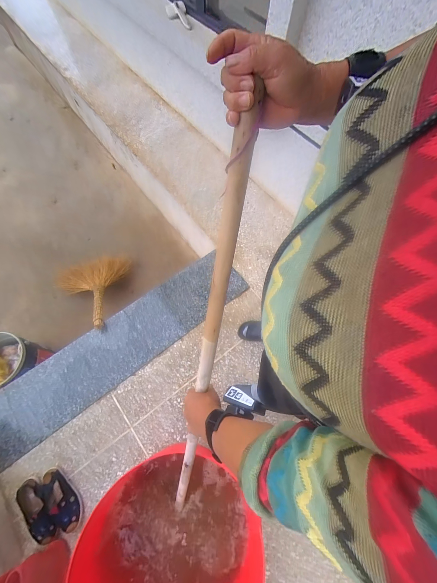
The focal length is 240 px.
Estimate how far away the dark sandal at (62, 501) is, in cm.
91.8
